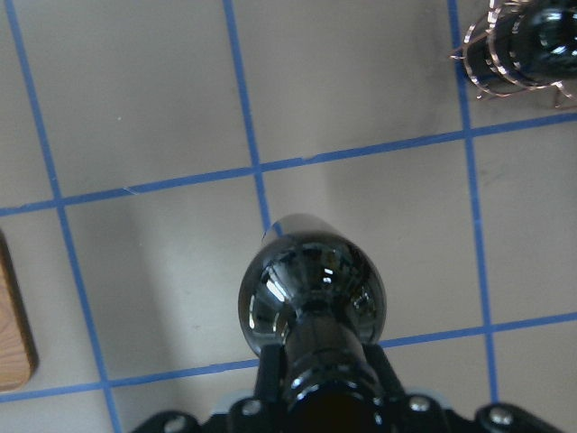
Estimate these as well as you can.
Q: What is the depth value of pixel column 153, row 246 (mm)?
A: 512mm
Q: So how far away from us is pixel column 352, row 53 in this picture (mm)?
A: 471mm
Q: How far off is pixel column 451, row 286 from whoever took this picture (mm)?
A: 510mm
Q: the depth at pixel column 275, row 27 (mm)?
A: 468mm
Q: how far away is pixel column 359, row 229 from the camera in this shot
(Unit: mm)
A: 502mm
